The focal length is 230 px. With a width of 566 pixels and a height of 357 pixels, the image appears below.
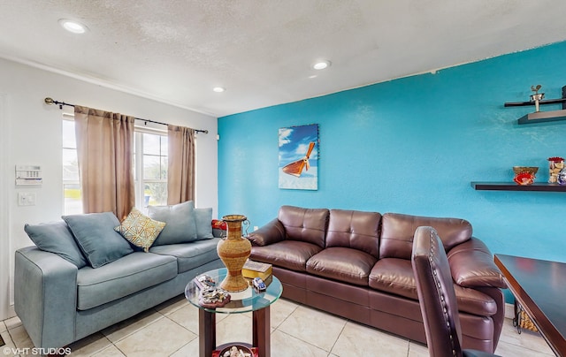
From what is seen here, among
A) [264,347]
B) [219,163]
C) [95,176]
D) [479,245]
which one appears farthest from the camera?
[219,163]

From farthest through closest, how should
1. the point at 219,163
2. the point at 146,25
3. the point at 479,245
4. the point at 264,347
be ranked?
the point at 219,163
the point at 479,245
the point at 146,25
the point at 264,347

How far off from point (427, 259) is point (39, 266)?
2.42 meters

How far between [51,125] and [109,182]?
2.53 ft

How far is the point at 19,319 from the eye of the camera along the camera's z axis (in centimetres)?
208

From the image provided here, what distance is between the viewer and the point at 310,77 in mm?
2641

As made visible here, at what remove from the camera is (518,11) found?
159cm

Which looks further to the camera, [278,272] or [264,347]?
[278,272]

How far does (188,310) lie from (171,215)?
3.70 feet

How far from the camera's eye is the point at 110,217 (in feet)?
8.25

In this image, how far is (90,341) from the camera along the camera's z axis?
1872mm

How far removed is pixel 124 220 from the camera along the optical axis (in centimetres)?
267

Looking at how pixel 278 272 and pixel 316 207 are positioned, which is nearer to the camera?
pixel 278 272

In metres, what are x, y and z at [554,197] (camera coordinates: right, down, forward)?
(2.33, 0.16, 2.00)

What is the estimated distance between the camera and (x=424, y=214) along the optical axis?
254cm

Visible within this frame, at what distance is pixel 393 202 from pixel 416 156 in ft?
1.87

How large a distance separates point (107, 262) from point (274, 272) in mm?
1584

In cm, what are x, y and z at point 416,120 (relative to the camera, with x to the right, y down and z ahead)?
(147, -64, 258)

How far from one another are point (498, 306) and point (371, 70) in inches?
88.7

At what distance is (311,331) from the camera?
2.00 m

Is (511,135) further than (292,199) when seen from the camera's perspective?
No

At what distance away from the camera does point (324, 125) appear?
319 cm

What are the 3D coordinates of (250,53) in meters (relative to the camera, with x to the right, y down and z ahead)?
(-0.29, -1.13, 2.12)
